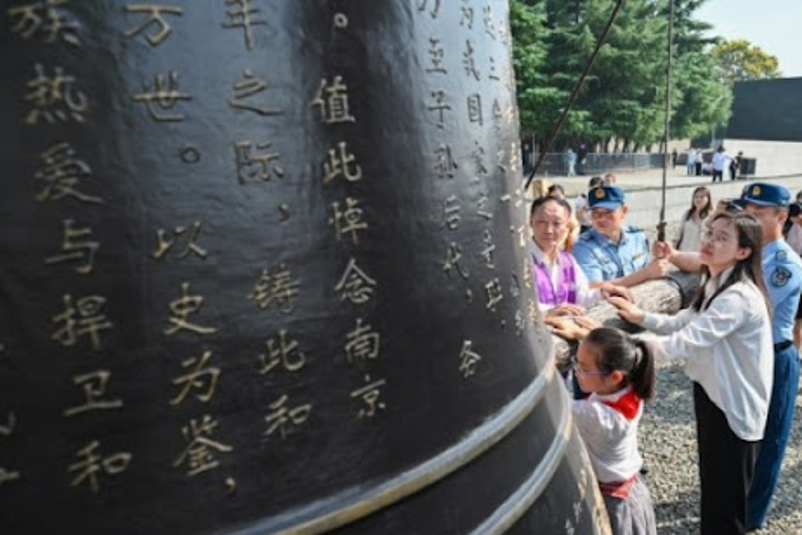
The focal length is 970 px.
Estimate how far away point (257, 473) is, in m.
2.412
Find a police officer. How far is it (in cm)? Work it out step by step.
Position in the image: (782, 336)
Endpoints: (761, 527), (778, 186)
Apparent span = √((778 − 761)² + (527 − 186)²) = 341 px
Physical span ≈ 170.2 cm
Depth = focal length × physical span ÷ apparent span = 970 × 170.2 ÷ 341 = 484.1 cm
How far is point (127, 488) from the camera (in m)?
2.359
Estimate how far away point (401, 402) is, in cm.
252.4
